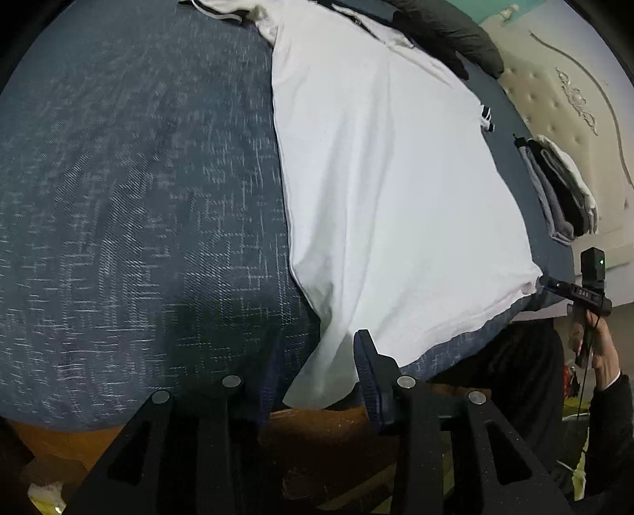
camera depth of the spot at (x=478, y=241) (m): 0.248
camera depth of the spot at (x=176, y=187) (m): 0.131
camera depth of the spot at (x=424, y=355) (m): 0.182
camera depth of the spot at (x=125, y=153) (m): 0.117
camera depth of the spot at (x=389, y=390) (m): 0.075
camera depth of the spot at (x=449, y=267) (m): 0.213
